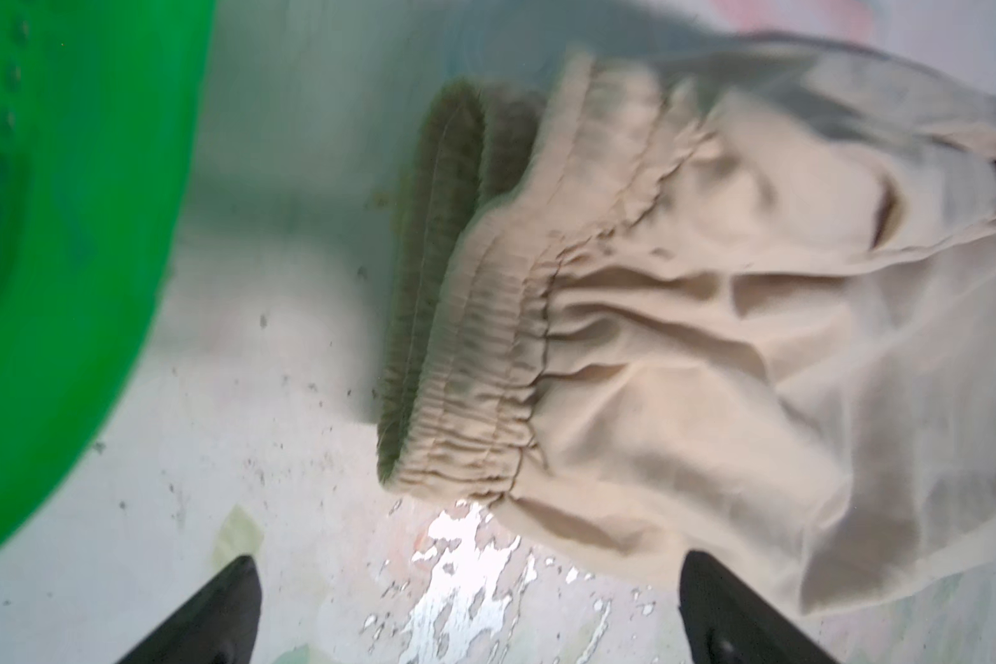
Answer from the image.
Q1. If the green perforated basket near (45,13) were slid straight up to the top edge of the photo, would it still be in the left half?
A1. yes

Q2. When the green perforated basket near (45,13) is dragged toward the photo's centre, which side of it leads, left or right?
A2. right

